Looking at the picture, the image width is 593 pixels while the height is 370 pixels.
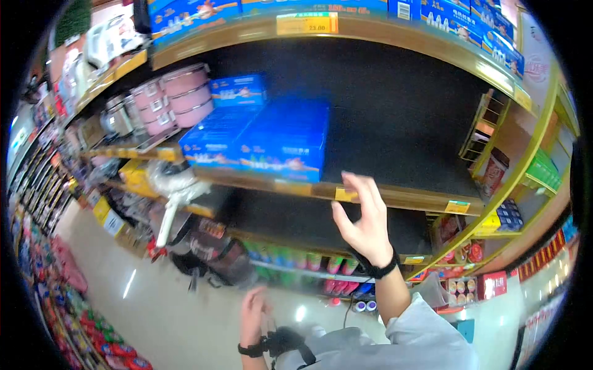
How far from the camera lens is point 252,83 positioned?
48.9 centimetres

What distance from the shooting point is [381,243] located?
269 mm

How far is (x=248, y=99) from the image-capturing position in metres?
0.517

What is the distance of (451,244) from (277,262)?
2.868ft

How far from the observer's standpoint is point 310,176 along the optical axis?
42.6cm

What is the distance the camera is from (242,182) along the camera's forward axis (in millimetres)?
496

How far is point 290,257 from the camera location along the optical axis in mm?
909

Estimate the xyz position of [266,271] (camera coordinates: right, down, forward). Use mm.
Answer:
(-194, 558, 1130)

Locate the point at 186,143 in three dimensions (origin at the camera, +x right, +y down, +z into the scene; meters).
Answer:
(-0.296, -0.113, 0.438)

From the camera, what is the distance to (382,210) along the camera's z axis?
0.277 metres

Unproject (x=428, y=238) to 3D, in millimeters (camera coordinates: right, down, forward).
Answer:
(598, 239, 681)

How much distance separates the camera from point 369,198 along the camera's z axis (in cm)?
26.6

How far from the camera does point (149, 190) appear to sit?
1.831ft
